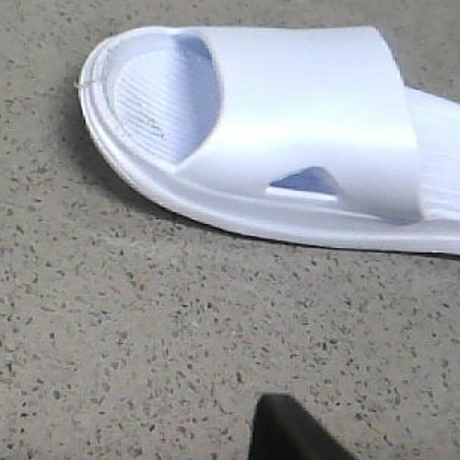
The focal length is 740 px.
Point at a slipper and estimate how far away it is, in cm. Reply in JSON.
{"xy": [292, 136], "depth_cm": 27.0}
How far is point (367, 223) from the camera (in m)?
0.303
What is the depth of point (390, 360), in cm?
29.6
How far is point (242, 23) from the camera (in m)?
0.383
